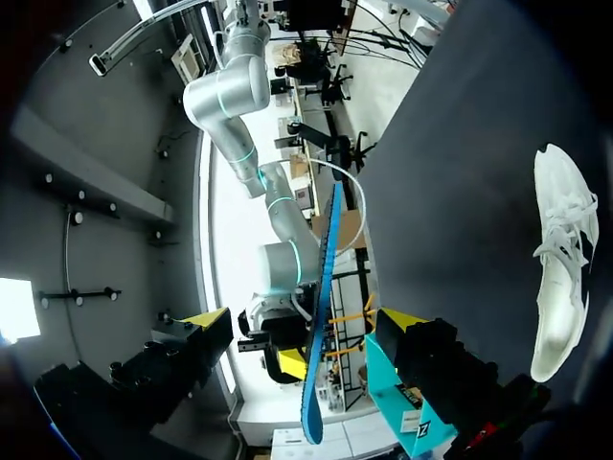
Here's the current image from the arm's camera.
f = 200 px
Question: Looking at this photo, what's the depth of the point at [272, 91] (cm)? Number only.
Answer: 354.7

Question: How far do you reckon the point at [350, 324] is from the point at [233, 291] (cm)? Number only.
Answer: 200.9

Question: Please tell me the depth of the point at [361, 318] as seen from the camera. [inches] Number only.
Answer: 122.2

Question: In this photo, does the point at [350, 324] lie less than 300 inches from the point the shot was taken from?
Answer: yes

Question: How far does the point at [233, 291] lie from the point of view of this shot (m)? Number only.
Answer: 3.096

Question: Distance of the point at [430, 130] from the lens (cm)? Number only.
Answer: 37.2

